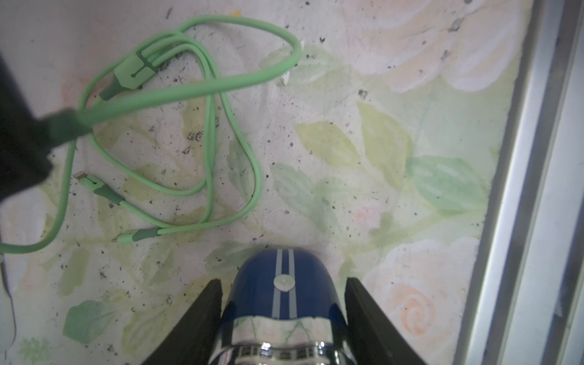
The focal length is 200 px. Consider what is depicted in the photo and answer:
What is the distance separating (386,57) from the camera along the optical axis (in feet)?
0.409

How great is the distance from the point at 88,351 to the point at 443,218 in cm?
27.7

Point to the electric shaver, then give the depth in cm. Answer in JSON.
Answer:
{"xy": [284, 300], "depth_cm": 7.8}

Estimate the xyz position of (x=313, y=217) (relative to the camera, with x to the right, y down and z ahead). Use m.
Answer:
(0.018, 0.025, 0.133)

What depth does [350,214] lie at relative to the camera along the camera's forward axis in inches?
5.12

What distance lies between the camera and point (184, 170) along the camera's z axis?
14.5cm

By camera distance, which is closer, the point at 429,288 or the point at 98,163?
the point at 429,288

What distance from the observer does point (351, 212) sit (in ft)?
0.427

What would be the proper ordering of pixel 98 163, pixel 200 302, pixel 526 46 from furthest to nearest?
pixel 98 163 > pixel 526 46 > pixel 200 302

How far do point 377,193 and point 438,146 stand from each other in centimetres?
4.4

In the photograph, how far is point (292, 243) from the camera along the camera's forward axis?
13.6cm

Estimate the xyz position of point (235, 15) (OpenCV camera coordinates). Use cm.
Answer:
(-3.3, -10.1, 13.6)

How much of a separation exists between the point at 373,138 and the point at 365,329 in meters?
0.096

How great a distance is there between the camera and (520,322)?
120 mm

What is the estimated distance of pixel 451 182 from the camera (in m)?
0.122

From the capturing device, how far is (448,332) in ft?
0.411

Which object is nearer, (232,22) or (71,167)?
(232,22)

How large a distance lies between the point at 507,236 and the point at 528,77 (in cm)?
8.6
